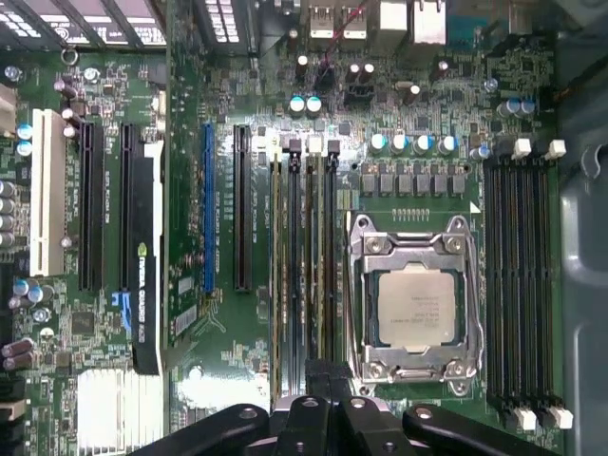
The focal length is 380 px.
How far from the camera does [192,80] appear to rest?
17.0cm

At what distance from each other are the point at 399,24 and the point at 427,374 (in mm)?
187

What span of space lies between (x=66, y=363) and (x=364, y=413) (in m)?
0.17

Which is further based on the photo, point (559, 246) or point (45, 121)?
point (559, 246)

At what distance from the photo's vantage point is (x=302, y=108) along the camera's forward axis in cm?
20.7

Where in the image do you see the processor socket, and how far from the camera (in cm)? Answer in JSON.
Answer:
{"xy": [418, 304], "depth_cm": 20.7}

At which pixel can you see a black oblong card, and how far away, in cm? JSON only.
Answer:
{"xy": [143, 257], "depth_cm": 13.9}

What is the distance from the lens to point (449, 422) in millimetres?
100

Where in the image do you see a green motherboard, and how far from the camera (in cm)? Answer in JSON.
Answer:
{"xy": [191, 114], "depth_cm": 16.9}

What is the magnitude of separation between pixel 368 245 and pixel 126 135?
0.14m

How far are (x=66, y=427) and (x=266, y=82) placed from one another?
0.22 metres

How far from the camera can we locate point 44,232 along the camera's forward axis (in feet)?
0.62

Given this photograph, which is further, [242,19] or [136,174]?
[242,19]

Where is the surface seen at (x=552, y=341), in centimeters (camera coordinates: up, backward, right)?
(-6.2, -21.5, 14.4)

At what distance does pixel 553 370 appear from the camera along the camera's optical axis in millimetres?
214

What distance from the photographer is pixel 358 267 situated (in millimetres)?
210

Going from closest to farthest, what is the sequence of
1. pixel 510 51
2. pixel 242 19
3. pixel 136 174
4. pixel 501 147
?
pixel 136 174 → pixel 242 19 → pixel 501 147 → pixel 510 51

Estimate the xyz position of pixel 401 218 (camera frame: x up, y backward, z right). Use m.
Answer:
(0.009, -0.215, 0.057)

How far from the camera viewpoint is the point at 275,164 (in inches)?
7.59

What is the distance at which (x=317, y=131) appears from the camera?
21.4 cm
